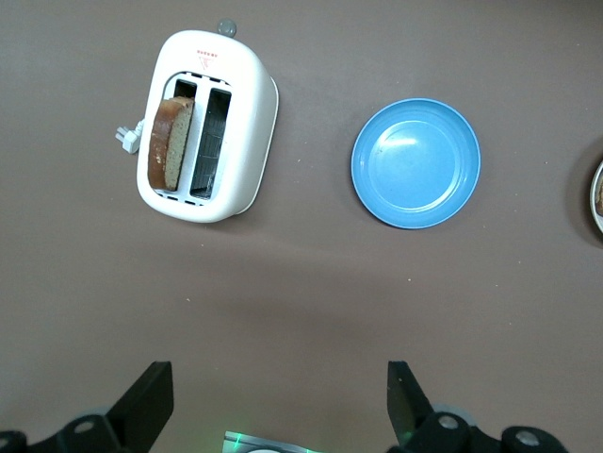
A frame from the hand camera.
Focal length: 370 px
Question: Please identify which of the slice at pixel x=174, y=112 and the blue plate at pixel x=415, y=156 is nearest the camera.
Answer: The slice

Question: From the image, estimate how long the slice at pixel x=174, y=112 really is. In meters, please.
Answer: 0.103 m

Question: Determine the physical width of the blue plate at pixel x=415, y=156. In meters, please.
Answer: 0.196 m

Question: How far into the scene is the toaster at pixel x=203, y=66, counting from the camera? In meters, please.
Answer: 0.413 m

